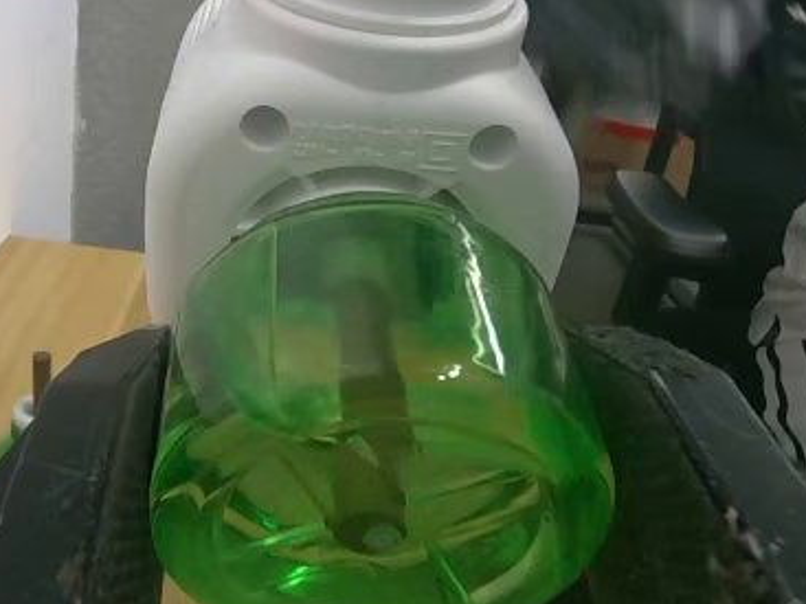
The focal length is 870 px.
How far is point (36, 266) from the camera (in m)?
0.554
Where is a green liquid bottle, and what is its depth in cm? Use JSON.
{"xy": [383, 479], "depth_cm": 7.3}
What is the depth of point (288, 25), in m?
0.089
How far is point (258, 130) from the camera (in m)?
0.092
